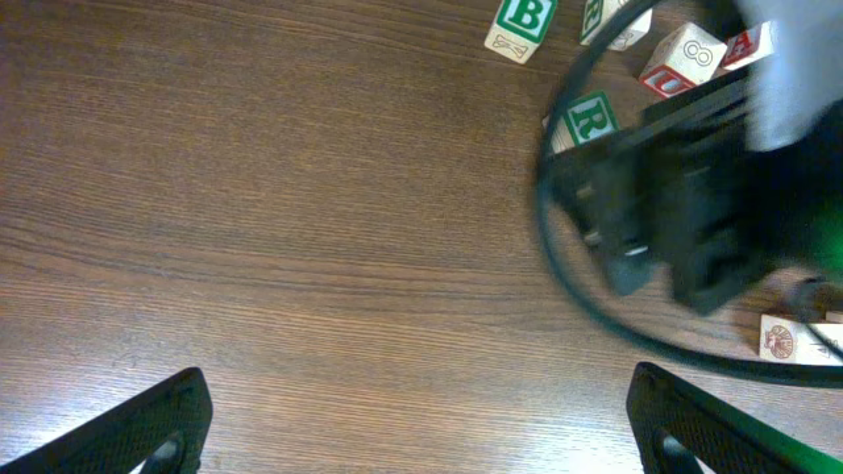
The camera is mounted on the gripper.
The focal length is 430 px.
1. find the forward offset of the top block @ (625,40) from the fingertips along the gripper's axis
About 22.6cm
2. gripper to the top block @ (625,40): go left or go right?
Right
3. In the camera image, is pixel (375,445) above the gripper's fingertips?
No
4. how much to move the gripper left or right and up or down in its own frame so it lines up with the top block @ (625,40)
12.9cm right, 6.7cm up
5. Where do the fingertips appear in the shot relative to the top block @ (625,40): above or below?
Below
